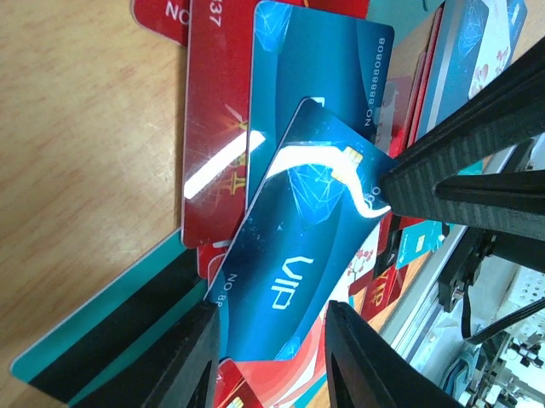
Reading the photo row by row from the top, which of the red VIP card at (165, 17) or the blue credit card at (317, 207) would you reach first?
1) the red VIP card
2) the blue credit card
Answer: 1) the red VIP card
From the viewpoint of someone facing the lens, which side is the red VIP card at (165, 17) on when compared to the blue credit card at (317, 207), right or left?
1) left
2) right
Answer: 2) right
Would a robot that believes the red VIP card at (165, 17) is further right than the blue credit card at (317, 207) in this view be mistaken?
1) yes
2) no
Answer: 1) yes
